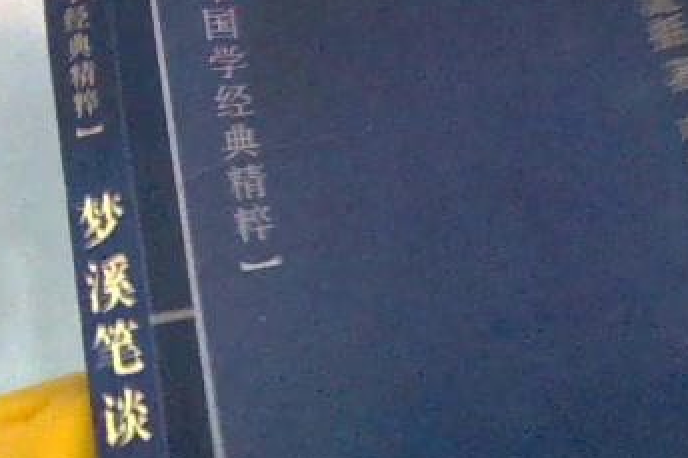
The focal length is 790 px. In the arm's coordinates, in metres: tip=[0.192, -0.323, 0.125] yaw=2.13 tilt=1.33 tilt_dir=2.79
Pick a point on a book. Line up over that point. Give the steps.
Book: pixel (499, 123)
Where the gripper would land: (392, 402)
Offset right in the picture ~ 0.005 m
Offset up in the picture ~ 0.034 m
Picture right, in the arm's axes = (cos(yaw), sin(yaw)) = (cos(2.13), sin(2.13)) = (-0.531, 0.848)
Picture up, in the arm's axes = (-sin(yaw), cos(yaw)) = (-0.848, -0.531)
Move = offset right * picture right + offset up * picture up = 0.005 * (-0.531, 0.848) + 0.034 * (-0.848, -0.531) = (-0.031, -0.014) m
Target = tip + move = (0.192, -0.323) + (-0.031, -0.014) = (0.161, -0.337) m
Distance to move = sqrt((-0.031)**2 + (-0.014)**2) = 0.034 m
Already lined up (within 0.02 m)? 0.034 >= 0.02, so no
